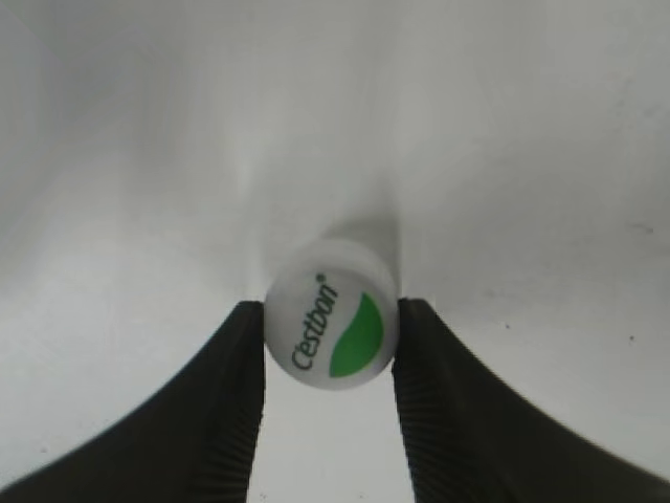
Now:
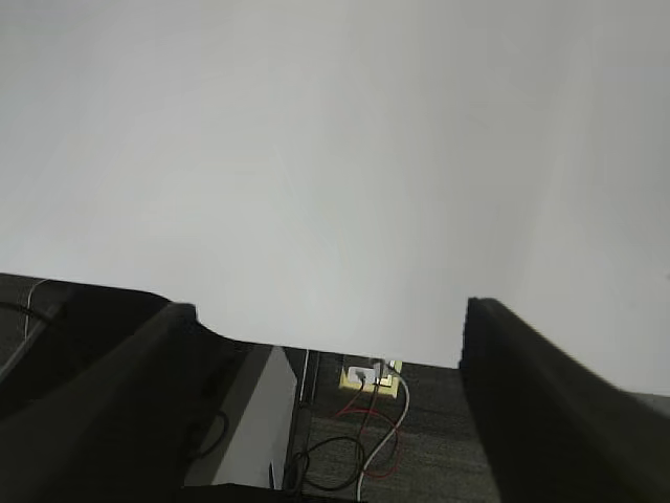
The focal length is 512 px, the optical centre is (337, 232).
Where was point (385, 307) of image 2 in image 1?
out of view
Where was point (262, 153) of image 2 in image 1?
out of view
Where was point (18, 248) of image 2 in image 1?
out of view
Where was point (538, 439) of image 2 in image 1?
on the gripper
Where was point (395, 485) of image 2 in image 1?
out of view
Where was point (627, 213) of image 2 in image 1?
out of view
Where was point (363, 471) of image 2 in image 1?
out of view
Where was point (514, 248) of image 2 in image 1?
out of view
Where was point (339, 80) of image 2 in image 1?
out of view
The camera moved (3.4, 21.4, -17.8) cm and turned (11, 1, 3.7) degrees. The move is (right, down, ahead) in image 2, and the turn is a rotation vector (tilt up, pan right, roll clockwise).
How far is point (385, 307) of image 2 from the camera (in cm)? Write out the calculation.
Match in image 1: out of view, so can't triangulate
Estimated depth ≈ 32.4 cm
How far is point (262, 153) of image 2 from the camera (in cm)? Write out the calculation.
Match in image 1: out of view, so can't triangulate
Estimated depth ≈ 31.4 cm
